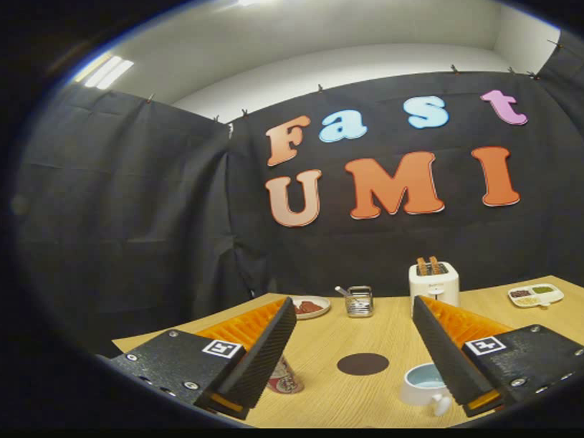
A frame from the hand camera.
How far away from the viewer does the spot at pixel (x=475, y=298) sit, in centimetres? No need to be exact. 52 centimetres.
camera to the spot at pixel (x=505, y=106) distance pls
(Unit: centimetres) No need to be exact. 54 centimetres.
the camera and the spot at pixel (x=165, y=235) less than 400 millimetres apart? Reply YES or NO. NO.
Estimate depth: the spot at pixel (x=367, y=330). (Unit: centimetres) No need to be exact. 54 centimetres.
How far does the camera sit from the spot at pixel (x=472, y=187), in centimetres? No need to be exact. 65 centimetres.
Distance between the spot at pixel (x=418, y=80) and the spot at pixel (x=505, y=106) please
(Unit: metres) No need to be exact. 0.41 metres.
